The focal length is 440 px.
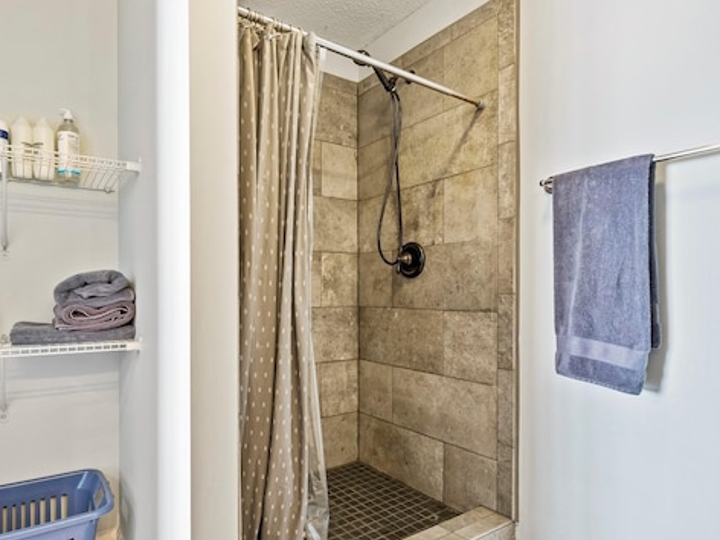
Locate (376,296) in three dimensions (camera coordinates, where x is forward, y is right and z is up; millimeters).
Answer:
(2457, 79, -154)

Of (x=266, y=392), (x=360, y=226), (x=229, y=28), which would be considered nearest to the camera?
(x=229, y=28)

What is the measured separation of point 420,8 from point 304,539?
95.2 inches

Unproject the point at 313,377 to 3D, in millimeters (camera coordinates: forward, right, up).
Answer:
(1492, -167, -376)

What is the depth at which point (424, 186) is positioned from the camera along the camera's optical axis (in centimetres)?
220

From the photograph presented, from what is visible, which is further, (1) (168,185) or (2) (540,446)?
(2) (540,446)

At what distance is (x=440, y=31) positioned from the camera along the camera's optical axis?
2162 millimetres

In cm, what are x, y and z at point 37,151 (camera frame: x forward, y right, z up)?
(142, -110, 40)

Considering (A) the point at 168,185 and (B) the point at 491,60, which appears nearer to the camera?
(A) the point at 168,185

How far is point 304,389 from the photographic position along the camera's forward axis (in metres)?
1.46

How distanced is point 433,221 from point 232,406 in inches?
55.5

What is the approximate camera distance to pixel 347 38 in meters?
2.53

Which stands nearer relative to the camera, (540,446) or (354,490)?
(540,446)

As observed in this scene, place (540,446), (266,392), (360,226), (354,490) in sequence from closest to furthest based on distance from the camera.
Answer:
(266,392)
(540,446)
(354,490)
(360,226)

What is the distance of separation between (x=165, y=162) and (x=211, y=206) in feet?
0.91

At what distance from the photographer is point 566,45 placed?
1.68m

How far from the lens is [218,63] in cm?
104

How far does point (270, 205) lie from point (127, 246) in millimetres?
627

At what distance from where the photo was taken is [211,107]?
102 centimetres

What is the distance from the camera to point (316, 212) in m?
2.44

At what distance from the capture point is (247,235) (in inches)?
52.7

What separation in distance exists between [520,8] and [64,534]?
8.10 feet

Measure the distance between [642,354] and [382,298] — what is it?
50.9 inches
